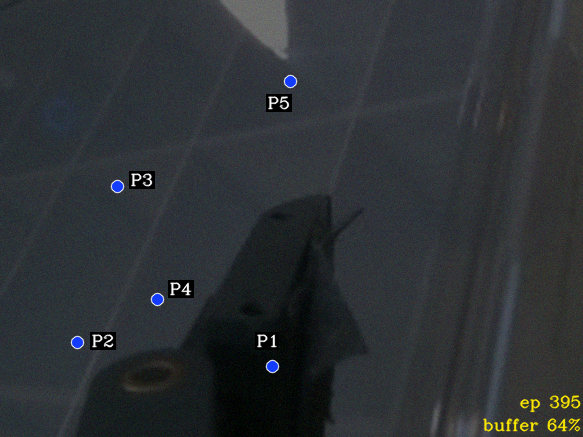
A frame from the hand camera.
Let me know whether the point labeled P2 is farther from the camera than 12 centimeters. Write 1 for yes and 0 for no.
1

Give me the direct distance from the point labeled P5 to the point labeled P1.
~16.2 centimeters

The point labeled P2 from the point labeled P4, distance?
Around 2.8 centimeters.

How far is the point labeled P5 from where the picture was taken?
It's roughly 22.6 centimeters from the lens.

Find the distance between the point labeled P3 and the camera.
I'd say 24.7 centimeters.

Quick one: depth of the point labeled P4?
I'd estimate 21.1 centimeters.

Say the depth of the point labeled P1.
Maybe 7.5 centimeters.

